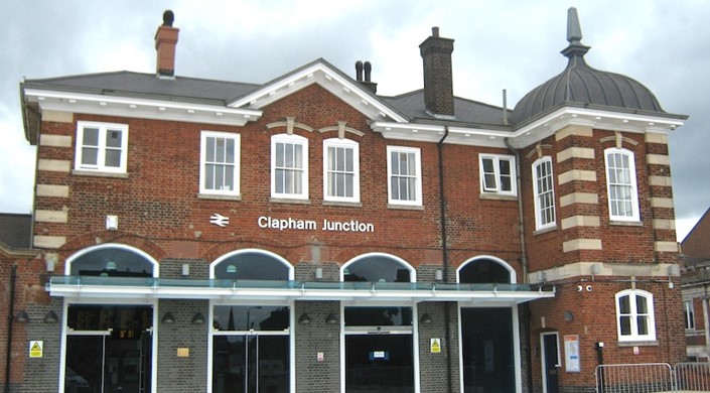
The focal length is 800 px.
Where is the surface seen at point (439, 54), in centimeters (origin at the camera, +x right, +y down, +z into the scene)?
(270, -451, 2536)

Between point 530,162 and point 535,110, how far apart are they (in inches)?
61.7

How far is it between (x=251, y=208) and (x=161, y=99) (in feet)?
11.9

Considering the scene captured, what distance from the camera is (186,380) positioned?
63.8 ft

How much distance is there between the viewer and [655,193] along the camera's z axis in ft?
74.3

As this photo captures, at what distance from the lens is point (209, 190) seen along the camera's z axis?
20781 millimetres

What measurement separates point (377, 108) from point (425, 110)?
316 cm

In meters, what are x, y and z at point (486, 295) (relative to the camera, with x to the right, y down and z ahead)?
(3.54, 2.66, 21.36)

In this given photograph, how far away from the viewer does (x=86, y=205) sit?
19562mm

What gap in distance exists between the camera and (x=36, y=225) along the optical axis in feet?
62.4

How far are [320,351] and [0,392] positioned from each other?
7.68 m

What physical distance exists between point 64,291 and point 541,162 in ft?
44.2

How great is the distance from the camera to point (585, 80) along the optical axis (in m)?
23.0

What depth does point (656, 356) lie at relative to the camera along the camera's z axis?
21453mm

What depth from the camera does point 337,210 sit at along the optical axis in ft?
71.9

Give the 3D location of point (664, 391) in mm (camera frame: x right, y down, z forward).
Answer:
(8210, 5175, 21125)

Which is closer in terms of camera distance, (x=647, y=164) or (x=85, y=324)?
(x=85, y=324)

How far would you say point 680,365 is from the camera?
21328 mm

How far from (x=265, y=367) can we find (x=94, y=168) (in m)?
6.59
